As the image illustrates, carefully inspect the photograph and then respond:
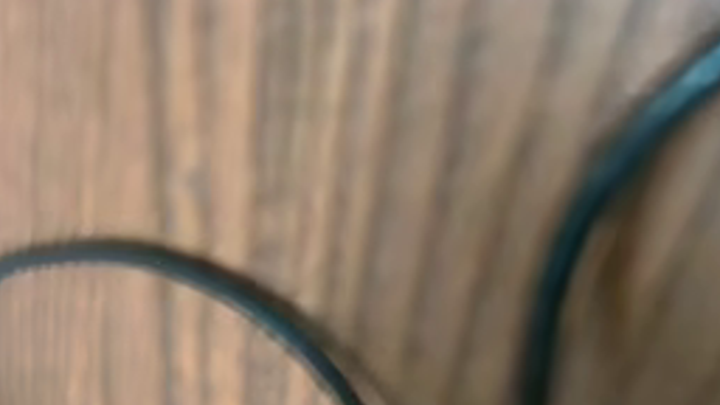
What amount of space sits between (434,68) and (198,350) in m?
0.078

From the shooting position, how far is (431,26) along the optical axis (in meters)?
0.110

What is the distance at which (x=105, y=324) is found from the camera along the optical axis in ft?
0.597

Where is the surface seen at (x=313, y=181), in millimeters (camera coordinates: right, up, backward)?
(-6, 3, -131)

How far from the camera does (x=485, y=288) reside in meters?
0.118

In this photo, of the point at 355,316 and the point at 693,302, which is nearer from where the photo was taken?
the point at 693,302

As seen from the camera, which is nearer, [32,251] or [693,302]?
[693,302]

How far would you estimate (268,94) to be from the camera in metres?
0.131

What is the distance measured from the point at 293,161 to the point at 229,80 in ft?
0.050

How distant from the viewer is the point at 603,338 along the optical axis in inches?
4.32

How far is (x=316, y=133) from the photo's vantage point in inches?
5.06

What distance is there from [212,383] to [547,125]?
0.089 metres

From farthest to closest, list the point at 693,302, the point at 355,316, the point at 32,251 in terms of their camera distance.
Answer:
1. the point at 32,251
2. the point at 355,316
3. the point at 693,302

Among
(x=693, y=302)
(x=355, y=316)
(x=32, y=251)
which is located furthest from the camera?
(x=32, y=251)

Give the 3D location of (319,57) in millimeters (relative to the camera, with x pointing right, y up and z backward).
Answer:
(-5, 19, -123)

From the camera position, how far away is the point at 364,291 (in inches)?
5.23

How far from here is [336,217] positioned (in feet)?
0.432

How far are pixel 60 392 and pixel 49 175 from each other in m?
0.056

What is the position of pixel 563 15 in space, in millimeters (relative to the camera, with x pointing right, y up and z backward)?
(22, 20, -99)

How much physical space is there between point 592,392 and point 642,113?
0.123 ft

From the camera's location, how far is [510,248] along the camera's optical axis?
0.114 meters
